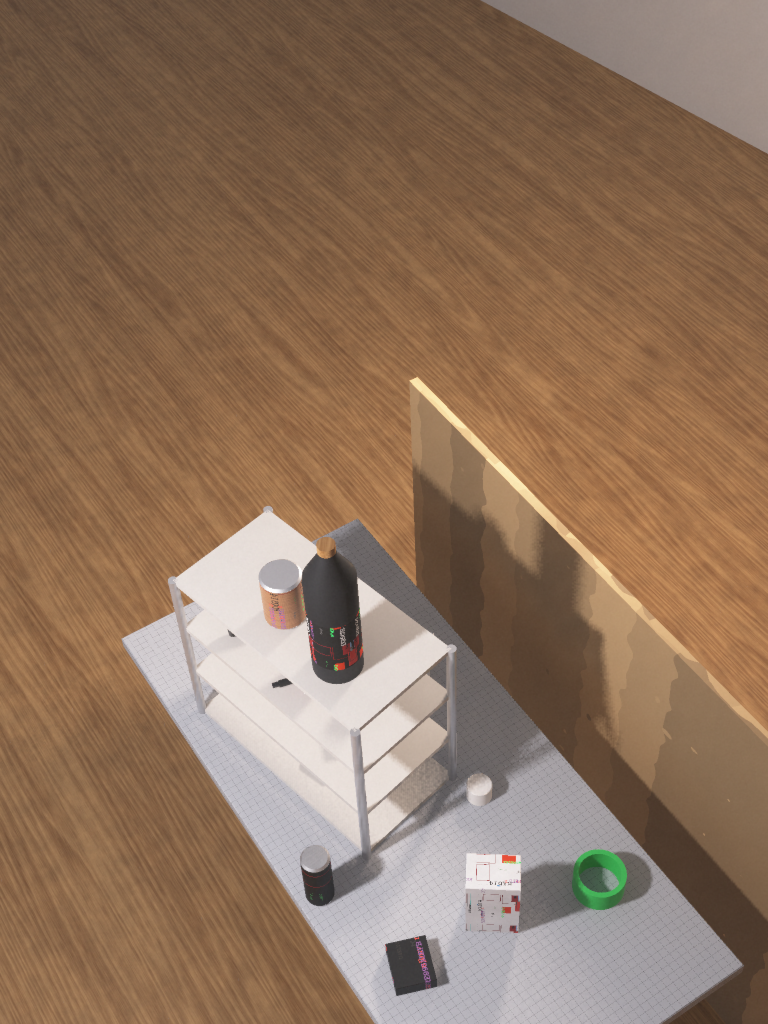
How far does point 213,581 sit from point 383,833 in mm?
570

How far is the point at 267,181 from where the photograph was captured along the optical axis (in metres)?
5.189

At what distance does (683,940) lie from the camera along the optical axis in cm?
260.3

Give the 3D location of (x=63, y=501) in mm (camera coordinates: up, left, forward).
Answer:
(30, 910, 4222)

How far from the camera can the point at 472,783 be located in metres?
2.783

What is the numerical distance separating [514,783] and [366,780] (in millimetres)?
319

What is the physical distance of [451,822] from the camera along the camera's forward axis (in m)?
2.774

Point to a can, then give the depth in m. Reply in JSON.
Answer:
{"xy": [317, 875], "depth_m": 2.582}

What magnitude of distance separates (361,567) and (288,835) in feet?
2.143

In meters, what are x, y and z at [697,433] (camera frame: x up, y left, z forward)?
(0.227, -0.907, 4.305)

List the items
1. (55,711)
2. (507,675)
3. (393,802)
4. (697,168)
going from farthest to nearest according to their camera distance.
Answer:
(697,168) → (55,711) → (507,675) → (393,802)

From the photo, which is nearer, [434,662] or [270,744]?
[434,662]

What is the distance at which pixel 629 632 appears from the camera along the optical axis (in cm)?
273.6

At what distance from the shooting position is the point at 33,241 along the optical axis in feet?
16.454

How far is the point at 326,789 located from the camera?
110.99 inches

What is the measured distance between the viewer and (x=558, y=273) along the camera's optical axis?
15.755 feet

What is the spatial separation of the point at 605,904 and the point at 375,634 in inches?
25.07

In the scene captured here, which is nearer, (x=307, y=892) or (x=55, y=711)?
(x=307, y=892)
